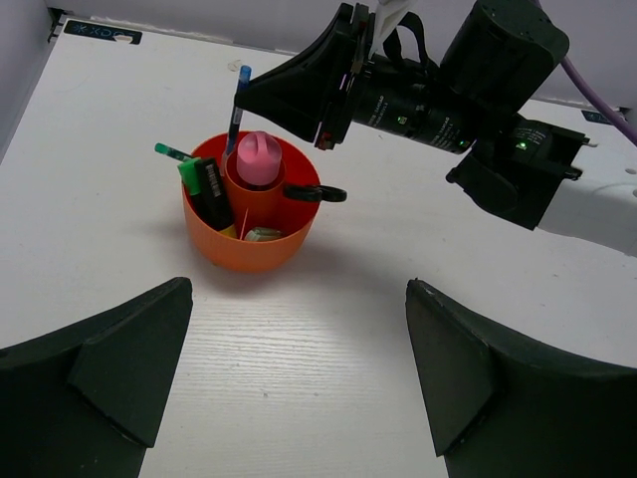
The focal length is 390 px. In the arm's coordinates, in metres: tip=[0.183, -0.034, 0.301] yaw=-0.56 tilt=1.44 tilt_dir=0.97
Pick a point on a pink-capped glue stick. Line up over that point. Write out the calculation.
Pink-capped glue stick: at (260, 149)
Going straight down, the gripper lands at: (234, 406)
Offset right in the picture ≈ -0.010 m, ignoring height (the point only appears right of the landing spot because of the viewpoint)
Offset up in the picture ≈ 0.200 m
Picture right, in the arm's axes = (cos(yaw), sin(yaw)) = (cos(-0.56), sin(-0.56)) = (0.847, -0.531)
Picture up, in the arm's axes = (-sin(yaw), cos(yaw)) = (0.531, 0.847)
Move = offset right * picture right + offset up * picture up = -0.010 * (0.847, -0.531) + 0.200 * (0.531, 0.847) = (0.098, 0.175) m
Goal = tip + move = (0.183, -0.034) + (0.098, 0.175) = (0.281, 0.141) m
Length of the move = sqrt(0.098^2 + 0.175^2) = 0.201 m
Lined up already (within 0.02 m)? 0.201 >= 0.02, so no
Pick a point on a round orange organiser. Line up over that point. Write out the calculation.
Round orange organiser: at (255, 208)
Going straight down, the gripper lands at: (234, 406)
Offset right in the picture ≈ -0.006 m, ignoring height (the point only appears right of the landing spot because of the viewpoint)
Offset up in the picture ≈ 0.175 m
Picture right, in the arm's axes = (cos(yaw), sin(yaw)) = (cos(-0.56), sin(-0.56)) = (0.847, -0.531)
Picture up, in the arm's axes = (-sin(yaw), cos(yaw)) = (0.531, 0.847)
Move = offset right * picture right + offset up * picture up = -0.006 * (0.847, -0.531) + 0.175 * (0.531, 0.847) = (0.088, 0.151) m
Goal = tip + move = (0.183, -0.034) + (0.088, 0.151) = (0.271, 0.117) m
Length of the move = sqrt(0.088^2 + 0.151^2) = 0.175 m
Lined up already (within 0.02 m)? 0.175 >= 0.02, so no
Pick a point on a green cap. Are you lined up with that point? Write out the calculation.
Green cap: at (186, 168)
Going straight down, the gripper lands at: (234, 406)
Offset right in the picture ≈ -0.079 m
Offset up in the picture ≈ 0.201 m
Picture right, in the arm's axes = (cos(yaw), sin(yaw)) = (cos(-0.56), sin(-0.56)) = (0.847, -0.531)
Picture up, in the arm's axes = (-sin(yaw), cos(yaw)) = (0.531, 0.847)
Move = offset right * picture right + offset up * picture up = -0.079 * (0.847, -0.531) + 0.201 * (0.531, 0.847) = (0.040, 0.212) m
Goal = tip + move = (0.183, -0.034) + (0.040, 0.212) = (0.223, 0.178) m
Length of the move = sqrt(0.040^2 + 0.212^2) = 0.216 m
Lined up (within 0.02 m)? 0.216 >= 0.02, so no
